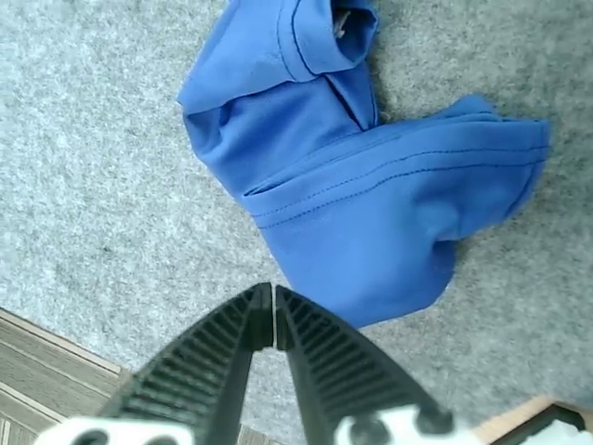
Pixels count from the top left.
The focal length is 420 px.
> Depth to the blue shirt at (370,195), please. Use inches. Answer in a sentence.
The z-distance from the camera to the blue shirt at (370,195) is 7.2 in.
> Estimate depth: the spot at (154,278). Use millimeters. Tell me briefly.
The spot at (154,278) is at a depth of 278 mm.
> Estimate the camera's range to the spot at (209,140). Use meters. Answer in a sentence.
Looking through the camera, the spot at (209,140) is about 0.219 m away.
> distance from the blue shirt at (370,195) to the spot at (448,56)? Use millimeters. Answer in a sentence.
Taking depth into account, the blue shirt at (370,195) and the spot at (448,56) are 87 mm apart.
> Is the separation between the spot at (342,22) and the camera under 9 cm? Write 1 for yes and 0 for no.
0
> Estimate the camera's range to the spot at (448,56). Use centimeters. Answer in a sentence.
The spot at (448,56) lies at roughly 20.9 cm from the camera.
